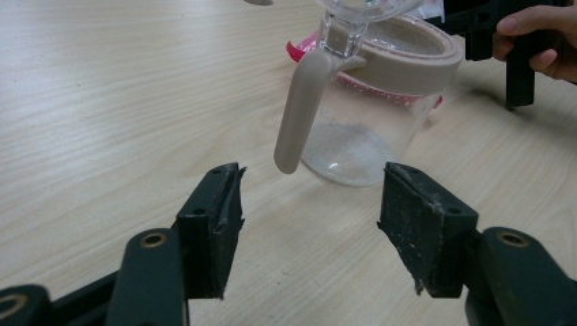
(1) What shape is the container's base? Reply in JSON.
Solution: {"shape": "round"}
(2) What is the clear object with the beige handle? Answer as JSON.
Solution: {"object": "jar"}
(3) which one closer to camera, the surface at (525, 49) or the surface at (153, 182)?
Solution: the surface at (153, 182)
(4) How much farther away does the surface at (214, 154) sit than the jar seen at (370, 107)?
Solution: 45 millimeters
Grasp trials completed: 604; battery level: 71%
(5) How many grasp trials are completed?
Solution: 604 grasp trials have been completed.
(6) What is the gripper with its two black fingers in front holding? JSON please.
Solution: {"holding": null}
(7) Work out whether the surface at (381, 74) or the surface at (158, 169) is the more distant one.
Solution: the surface at (158, 169)
